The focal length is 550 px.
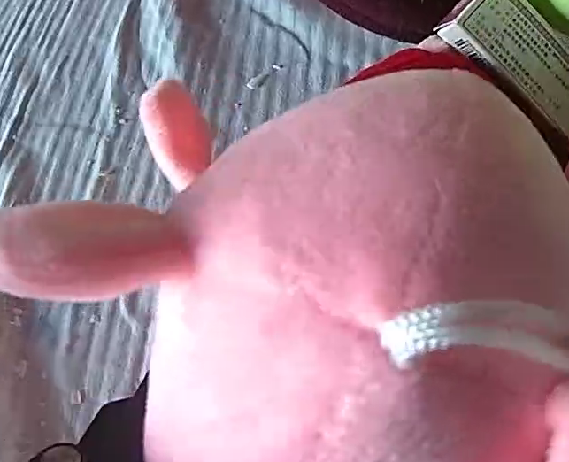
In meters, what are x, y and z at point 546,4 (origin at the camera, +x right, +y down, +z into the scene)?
(0.091, -0.080, 0.165)

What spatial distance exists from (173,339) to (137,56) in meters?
0.232

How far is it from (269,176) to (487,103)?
0.038 metres

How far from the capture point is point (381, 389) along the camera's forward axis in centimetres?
6.8

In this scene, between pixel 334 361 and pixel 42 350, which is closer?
pixel 334 361

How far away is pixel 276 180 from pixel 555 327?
1.82 inches

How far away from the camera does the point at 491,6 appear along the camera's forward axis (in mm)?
158

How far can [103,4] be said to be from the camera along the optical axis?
0.300m

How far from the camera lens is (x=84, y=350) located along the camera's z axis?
0.217 m

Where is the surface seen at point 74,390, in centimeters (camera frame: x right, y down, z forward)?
(-8.9, 6.7, 21.1)

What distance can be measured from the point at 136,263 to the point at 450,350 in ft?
0.154

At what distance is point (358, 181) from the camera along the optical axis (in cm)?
7.7

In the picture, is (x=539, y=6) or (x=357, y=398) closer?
(x=357, y=398)

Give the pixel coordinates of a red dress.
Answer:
(426, 59)

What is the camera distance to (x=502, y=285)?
71 millimetres

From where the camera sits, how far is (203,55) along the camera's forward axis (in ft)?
0.887

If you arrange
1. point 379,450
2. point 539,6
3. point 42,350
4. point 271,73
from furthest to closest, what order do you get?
point 271,73, point 42,350, point 539,6, point 379,450

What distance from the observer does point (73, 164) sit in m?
0.255
